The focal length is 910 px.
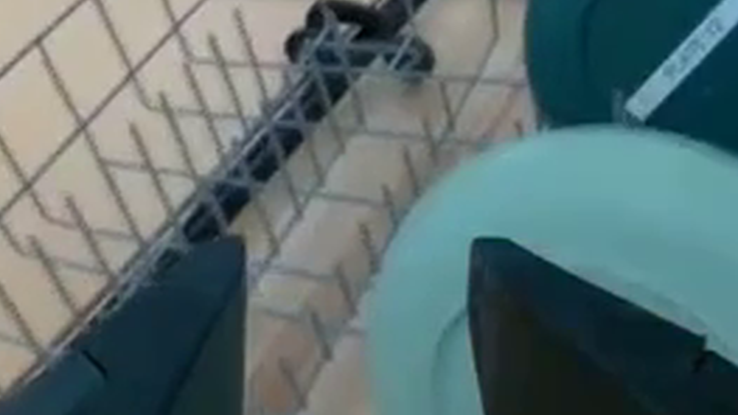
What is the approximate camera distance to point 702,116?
462mm

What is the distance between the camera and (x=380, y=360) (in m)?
0.359

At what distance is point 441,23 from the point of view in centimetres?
79.1

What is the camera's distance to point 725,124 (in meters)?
0.458

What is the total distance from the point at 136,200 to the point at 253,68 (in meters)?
0.169

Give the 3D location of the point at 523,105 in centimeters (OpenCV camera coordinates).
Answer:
(11.2, -7.7, 68.5)

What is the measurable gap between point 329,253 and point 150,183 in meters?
0.186

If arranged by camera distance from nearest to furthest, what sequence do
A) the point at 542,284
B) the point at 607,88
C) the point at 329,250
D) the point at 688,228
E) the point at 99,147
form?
the point at 542,284 → the point at 688,228 → the point at 607,88 → the point at 329,250 → the point at 99,147

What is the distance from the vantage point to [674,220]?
0.297 m

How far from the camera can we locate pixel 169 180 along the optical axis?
2.350 feet

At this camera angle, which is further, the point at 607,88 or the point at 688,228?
the point at 607,88

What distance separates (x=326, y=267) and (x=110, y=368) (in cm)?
53.8

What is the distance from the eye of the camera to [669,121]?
471 mm

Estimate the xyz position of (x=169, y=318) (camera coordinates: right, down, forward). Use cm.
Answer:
(-1.8, 1.0, 8.1)

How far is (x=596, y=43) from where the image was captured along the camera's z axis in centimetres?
48.2

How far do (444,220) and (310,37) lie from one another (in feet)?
1.477

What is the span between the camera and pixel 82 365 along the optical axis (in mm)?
71

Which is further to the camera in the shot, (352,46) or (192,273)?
(352,46)

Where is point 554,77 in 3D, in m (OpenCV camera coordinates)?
(0.099, -0.072, 0.503)

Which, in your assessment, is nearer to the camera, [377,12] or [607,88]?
[607,88]

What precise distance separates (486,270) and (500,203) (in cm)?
22.6

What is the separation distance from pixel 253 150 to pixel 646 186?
441mm

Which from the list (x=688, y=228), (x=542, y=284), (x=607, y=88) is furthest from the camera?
(x=607, y=88)
